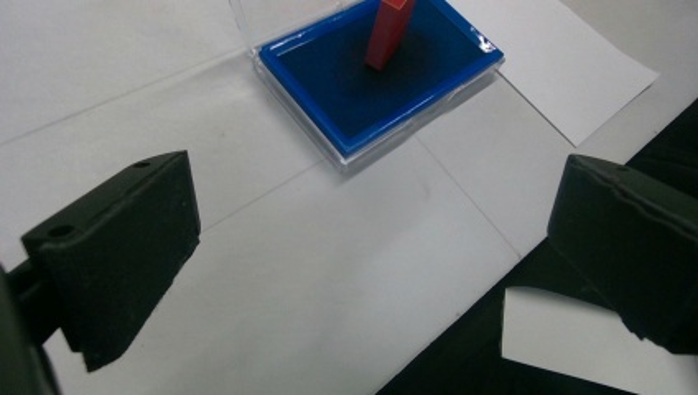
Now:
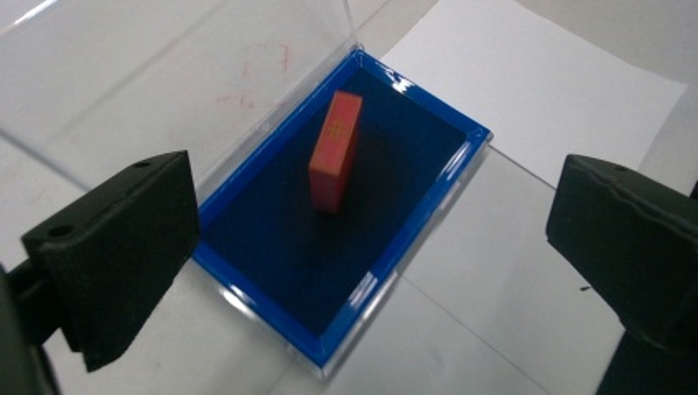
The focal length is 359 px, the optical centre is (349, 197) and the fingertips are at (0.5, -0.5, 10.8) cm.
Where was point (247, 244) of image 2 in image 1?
[310, 71]
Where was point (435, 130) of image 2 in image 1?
[462, 43]
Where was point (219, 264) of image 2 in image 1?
[287, 76]
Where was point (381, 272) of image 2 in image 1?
[402, 113]
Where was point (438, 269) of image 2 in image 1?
[442, 137]
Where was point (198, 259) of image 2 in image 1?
[273, 68]
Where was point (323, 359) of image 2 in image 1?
[347, 152]
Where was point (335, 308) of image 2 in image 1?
[364, 126]
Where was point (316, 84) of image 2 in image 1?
out of view
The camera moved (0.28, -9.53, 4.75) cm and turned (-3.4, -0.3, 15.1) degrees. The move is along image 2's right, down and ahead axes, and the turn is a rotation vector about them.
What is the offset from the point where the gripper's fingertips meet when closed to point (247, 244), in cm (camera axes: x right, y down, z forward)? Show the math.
Match in image 1: (310, 71)
Lens distortion: small
Without the rotation = (310, 71) rotated by (3.4, 0.3, -15.1) degrees = (276, 62)
Shift in y = 62 − 244 = -182 px
Pixels from centre = 62 − 197 = -135 px
Depth = (focal length × move down − pixels from centre × move ahead) / shift = (359 × (-9.53) − (-135) × 4.75) / (-182) = (-3421.27 − (-641.25)) / (-182) = -2780.02 / (-182) = 15.3 cm
Right of the camera = (x − centre x) × depth / focal length = (247 − 349) × 15.3 / 359 = -4.3 cm
Down from the camera = (y − centre y) × depth / focal length = (244 − 197) × 15.3 / 359 = 2.0 cm
From the fingertips = (right, down, depth) − fingertips = (-4.3, 2.0, 15.3) − (0.5, -0.5, 10.8) = (-4.8, 2.5, 4.5) cm
Between the fingers? no
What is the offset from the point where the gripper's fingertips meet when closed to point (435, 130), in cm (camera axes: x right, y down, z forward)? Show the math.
Match in image 1: (462, 43)
Lens distortion: small
Without the rotation = (462, 43) rotated by (3.4, 0.3, -15.1) degrees = (419, -8)
Shift in y = -8 − 130 = -138 px
Pixels from centre = -8 − 197 = -205 px
Depth = (focal length × move down − pixels from centre × move ahead) / shift = (359 × (-9.53) − (-205) × 4.75) / (-138) = (-3421.27 − (-973.75)) / (-138) = -2447.52 / (-138) = 17.7 cm
Right of the camera = (x − centre x) × depth / focal length = (435 − 349) × 17.7 / 359 = 4.2 cm
Down from the camera = (y − centre y) × depth / focal length = (130 − 197) × 17.7 / 359 = -3.3 cm
From the fingertips = (right, down, depth) − fingertips = (4.2, -3.3, 17.7) − (0.5, -0.5, 10.8) = (3.7, -2.8, 6.9) cm
Between the fingers? no
